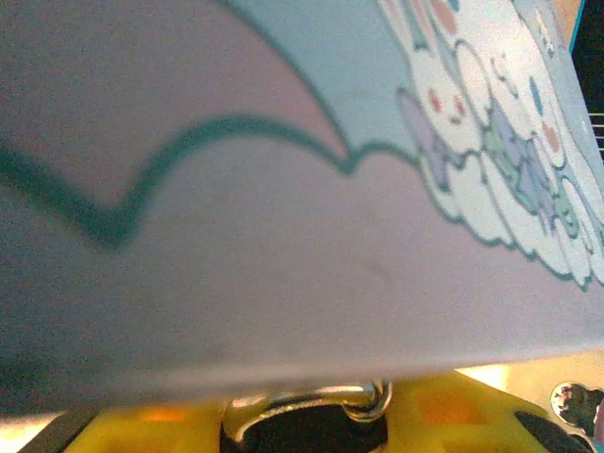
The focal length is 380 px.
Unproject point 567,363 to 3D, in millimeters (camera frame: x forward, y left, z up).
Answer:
(356, -250, -129)

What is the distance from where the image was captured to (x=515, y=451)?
0.173ft

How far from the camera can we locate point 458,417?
0.06m

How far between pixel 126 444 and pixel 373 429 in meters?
0.04

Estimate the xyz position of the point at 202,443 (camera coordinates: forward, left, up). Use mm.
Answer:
(57, 15, -33)

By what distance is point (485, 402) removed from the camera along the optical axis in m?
0.06

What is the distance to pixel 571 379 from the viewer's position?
13.86 inches

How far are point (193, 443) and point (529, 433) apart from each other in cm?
5.0

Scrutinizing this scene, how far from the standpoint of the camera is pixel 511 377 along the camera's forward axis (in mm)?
387

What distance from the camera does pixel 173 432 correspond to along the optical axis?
2.25 inches

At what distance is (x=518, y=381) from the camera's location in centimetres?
38.2

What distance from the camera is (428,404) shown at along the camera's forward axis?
0.211 feet

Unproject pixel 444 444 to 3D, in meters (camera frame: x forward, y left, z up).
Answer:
(0.055, -0.021, -0.032)

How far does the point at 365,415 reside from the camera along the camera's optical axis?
0.06 m
